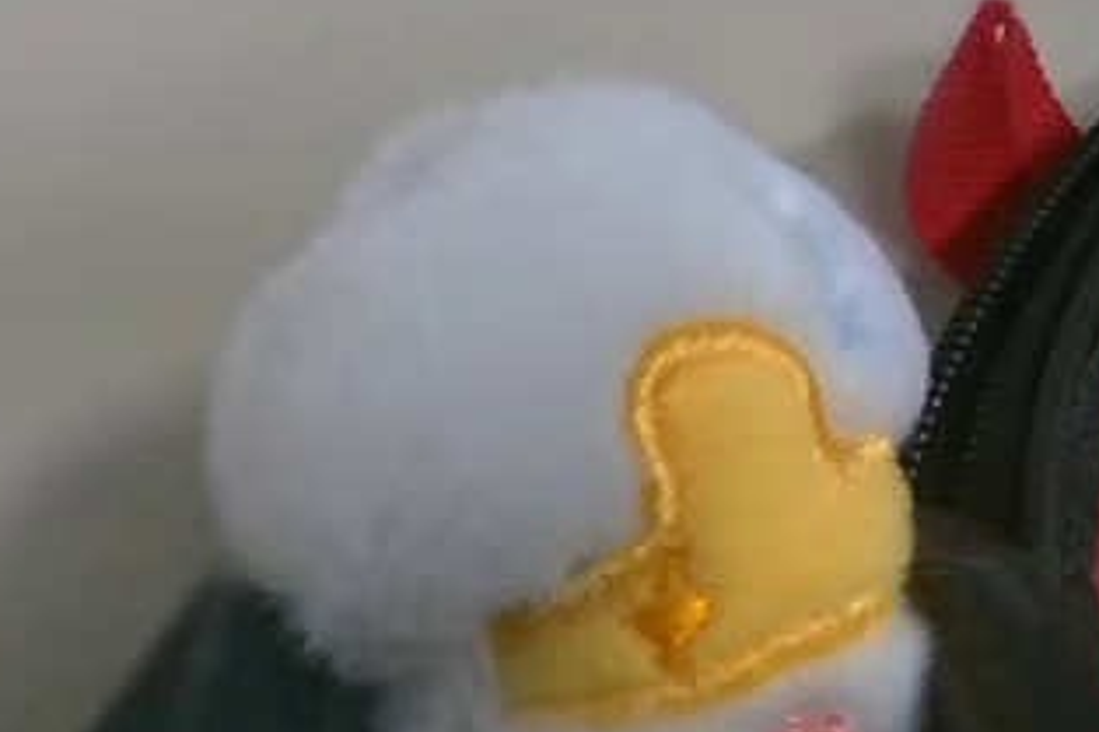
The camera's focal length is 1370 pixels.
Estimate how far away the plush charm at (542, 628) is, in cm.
7.5
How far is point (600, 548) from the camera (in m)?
0.070
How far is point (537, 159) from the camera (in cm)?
7.7
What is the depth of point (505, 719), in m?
0.071
